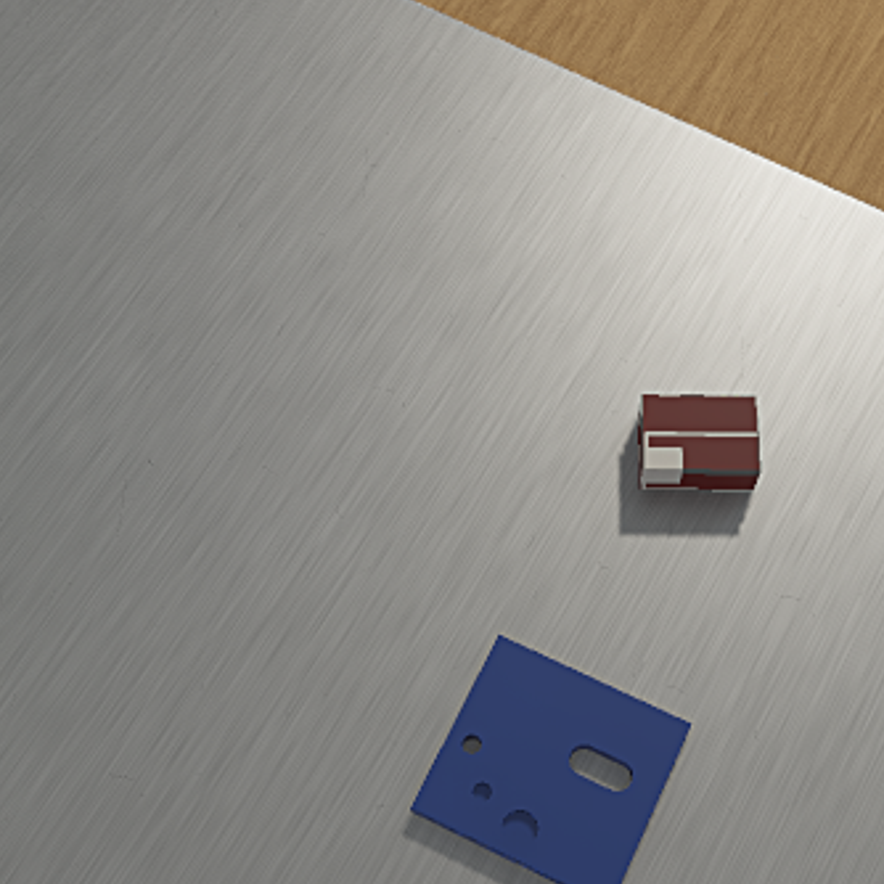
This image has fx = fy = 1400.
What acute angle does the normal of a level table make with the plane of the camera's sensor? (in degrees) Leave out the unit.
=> 65
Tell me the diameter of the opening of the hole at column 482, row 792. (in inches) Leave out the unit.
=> 0.3
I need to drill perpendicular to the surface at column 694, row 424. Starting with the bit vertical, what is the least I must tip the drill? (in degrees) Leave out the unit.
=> 0
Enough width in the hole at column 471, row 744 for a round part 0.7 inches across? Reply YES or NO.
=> NO
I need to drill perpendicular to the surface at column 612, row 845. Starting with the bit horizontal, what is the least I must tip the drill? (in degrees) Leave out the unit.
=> 90
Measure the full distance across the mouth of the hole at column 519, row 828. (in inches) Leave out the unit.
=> 0.6
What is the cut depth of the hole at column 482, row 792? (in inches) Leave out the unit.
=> 0.2
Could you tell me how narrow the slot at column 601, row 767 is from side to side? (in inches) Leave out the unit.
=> 0.6
